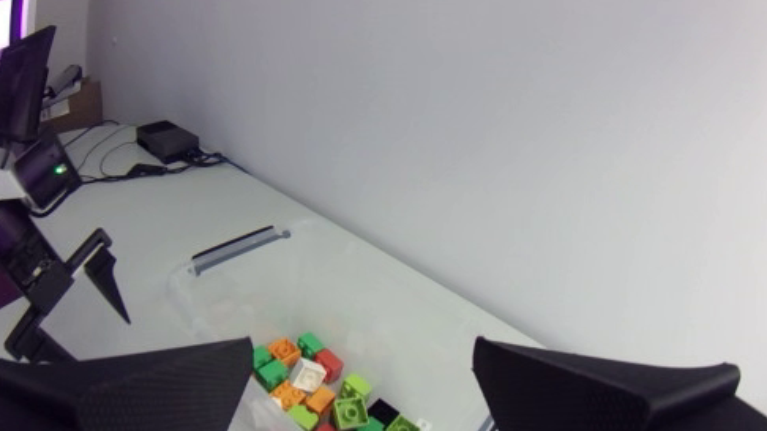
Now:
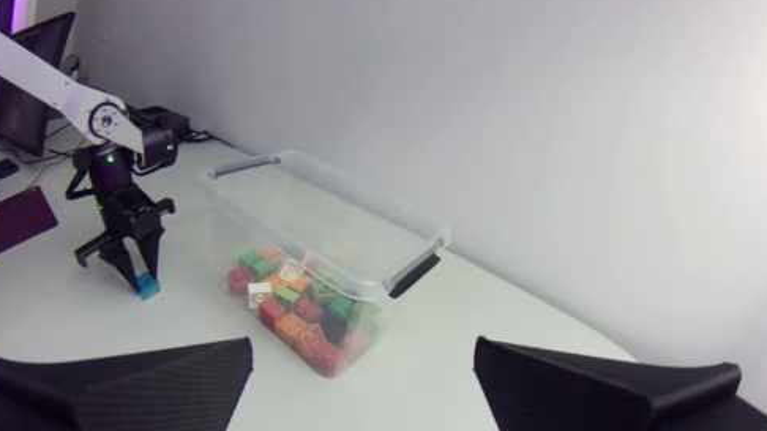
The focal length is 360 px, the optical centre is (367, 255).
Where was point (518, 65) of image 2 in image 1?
[603, 96]
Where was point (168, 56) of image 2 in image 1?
[175, 64]
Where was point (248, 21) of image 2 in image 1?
[259, 25]
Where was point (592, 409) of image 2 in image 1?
on the gripper
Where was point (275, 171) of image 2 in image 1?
[286, 246]
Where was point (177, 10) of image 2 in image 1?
[183, 13]
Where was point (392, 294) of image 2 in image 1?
out of view
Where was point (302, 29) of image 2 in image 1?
[323, 35]
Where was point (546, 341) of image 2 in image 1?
hidden
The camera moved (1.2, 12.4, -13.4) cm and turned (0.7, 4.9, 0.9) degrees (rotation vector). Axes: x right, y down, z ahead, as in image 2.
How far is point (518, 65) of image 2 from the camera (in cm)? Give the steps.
Match in image 1: (603, 96)
Lens distortion: too large to triangulate
Depth by eye ≈ 53.7 cm
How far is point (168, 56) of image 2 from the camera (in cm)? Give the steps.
Match in image 1: (175, 64)
Lens distortion: too large to triangulate
Depth by eye ≈ 100.2 cm
